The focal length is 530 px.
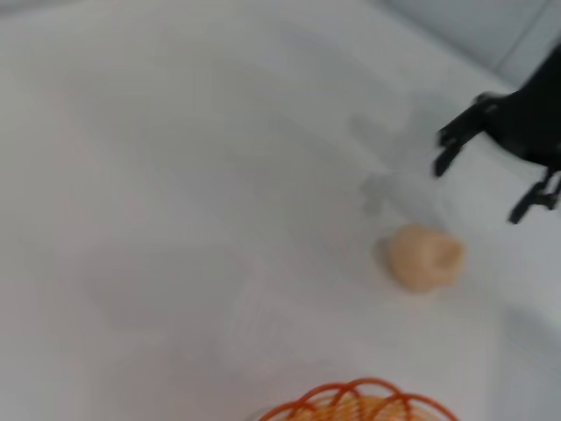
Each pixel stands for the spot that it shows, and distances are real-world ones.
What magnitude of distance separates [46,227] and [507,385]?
0.347m

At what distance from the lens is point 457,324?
430 mm

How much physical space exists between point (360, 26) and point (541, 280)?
43.6cm

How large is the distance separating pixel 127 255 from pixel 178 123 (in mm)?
151

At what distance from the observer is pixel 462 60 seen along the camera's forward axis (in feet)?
2.810

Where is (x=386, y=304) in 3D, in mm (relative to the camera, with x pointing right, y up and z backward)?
(85, -71, -411)

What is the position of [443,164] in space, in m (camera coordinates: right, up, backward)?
(0.140, 0.040, -0.445)

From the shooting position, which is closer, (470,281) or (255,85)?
(470,281)

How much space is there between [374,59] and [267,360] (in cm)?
50.2

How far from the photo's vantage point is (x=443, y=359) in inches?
15.72

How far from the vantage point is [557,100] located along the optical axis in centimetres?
38.4

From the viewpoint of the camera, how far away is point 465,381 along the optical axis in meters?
0.393

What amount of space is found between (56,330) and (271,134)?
273mm

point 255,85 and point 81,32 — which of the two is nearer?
point 81,32

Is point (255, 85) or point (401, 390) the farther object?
point (255, 85)

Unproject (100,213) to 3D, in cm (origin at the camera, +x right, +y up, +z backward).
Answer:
(-11.5, 0.0, -35.4)

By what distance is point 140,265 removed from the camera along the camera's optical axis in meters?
0.340

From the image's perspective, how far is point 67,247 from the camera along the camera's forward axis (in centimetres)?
32.7

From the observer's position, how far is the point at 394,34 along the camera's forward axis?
80.5 cm

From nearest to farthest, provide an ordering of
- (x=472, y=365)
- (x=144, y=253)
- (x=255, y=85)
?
1. (x=144, y=253)
2. (x=472, y=365)
3. (x=255, y=85)

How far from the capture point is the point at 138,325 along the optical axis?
31.2 centimetres

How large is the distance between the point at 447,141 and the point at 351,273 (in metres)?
0.134

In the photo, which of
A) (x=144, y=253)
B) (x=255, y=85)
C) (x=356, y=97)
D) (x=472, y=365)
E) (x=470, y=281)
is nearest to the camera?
(x=144, y=253)
